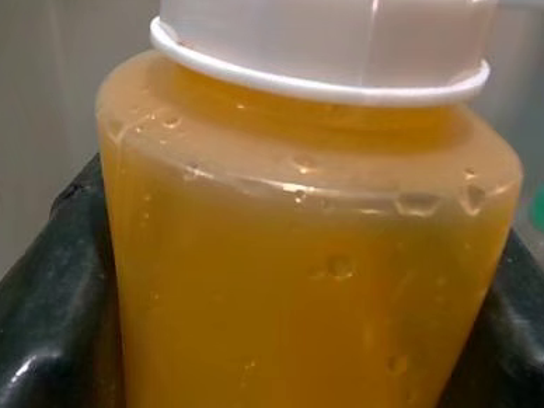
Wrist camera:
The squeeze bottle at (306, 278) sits 5.6 cm from the camera.
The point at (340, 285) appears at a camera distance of 5.6 cm.
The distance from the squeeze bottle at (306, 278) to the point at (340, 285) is 0.3 cm.
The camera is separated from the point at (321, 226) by 5.3 cm.
